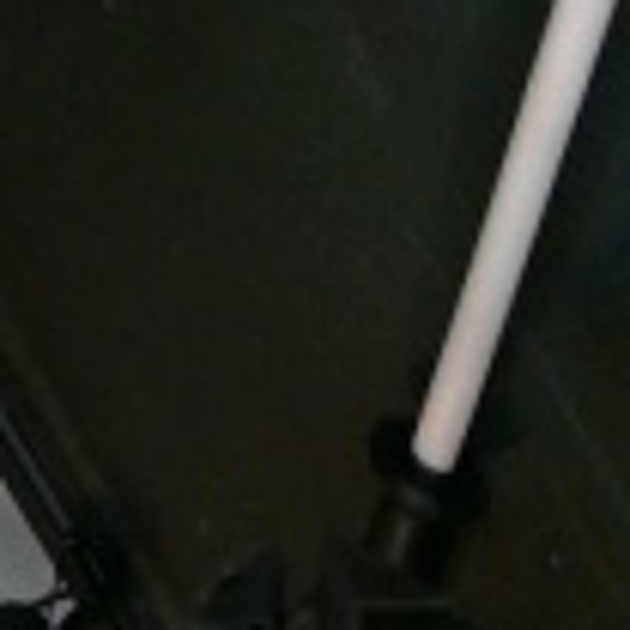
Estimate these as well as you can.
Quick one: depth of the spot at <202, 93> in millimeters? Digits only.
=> 228
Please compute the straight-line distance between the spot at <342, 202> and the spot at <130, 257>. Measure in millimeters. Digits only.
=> 57
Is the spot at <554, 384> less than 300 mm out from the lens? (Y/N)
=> Y
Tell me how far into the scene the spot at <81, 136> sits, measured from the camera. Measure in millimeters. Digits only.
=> 242
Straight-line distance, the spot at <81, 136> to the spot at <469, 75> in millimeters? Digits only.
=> 98
